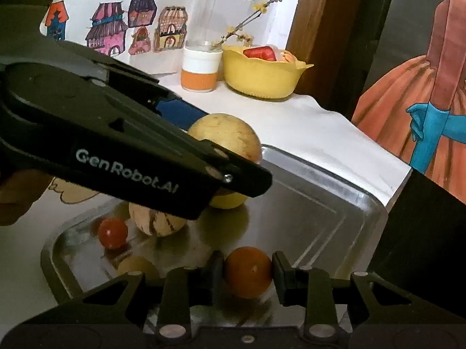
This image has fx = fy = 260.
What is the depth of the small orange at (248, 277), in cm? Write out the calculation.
Actual span ≈ 2.9 cm
Edges: (248, 246), (248, 298)
Apparent span = 298 − 246 = 52 px
Depth = focal length × actual span ÷ apparent span = 260 × 2.9 ÷ 52 = 14.5 cm
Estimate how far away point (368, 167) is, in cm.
40.1
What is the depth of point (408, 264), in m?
0.81
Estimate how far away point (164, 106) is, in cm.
15.2
